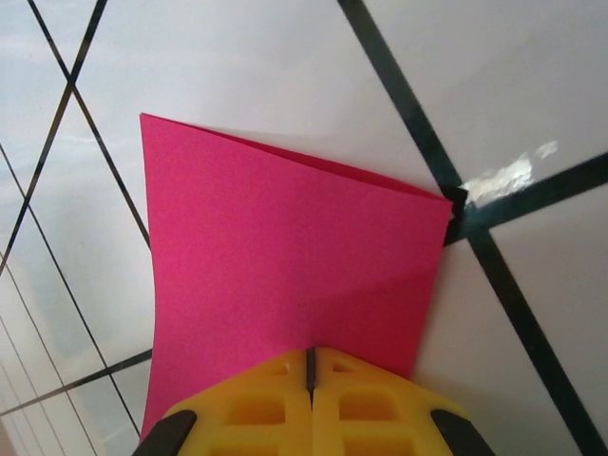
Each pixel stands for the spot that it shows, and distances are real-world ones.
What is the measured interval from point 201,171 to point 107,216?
67 mm

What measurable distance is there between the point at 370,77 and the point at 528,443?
0.072 m

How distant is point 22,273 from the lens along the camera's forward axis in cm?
24.4

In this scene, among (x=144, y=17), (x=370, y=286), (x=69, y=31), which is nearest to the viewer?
(x=370, y=286)

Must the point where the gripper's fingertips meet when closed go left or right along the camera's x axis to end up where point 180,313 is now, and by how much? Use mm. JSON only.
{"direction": "left", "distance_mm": 45}

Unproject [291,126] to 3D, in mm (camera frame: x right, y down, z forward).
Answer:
(-3, -22, 80)

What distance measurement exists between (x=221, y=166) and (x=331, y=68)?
0.038 metres

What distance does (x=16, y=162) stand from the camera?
0.627 ft

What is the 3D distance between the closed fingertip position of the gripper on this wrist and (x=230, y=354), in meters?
0.034

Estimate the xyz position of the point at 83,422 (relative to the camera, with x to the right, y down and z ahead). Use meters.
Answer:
(-0.152, 0.131, 0.256)

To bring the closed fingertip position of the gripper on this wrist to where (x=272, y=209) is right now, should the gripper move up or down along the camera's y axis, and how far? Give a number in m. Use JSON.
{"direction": "up", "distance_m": 0.040}

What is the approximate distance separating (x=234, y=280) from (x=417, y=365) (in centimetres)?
5.4

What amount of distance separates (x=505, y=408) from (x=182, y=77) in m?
0.103

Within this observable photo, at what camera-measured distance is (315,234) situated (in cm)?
8.4

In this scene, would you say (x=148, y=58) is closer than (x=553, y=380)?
No

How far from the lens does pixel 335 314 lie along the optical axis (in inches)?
3.38

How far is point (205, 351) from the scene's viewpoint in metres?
0.125

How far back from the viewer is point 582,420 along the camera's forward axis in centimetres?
6.0

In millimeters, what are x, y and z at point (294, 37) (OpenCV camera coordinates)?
(-2, -38, 73)

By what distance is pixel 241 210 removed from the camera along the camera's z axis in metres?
0.095

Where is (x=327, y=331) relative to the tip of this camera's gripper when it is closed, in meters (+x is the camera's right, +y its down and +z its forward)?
(0.004, -0.011, -0.004)

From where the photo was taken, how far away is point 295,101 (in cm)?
7.7

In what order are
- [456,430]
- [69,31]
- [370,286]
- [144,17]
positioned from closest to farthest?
1. [456,430]
2. [370,286]
3. [144,17]
4. [69,31]

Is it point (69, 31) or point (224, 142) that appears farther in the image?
point (69, 31)

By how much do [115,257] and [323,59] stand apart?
0.396 feet

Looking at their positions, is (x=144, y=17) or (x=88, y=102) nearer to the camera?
(x=144, y=17)

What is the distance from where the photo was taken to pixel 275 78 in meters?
0.078
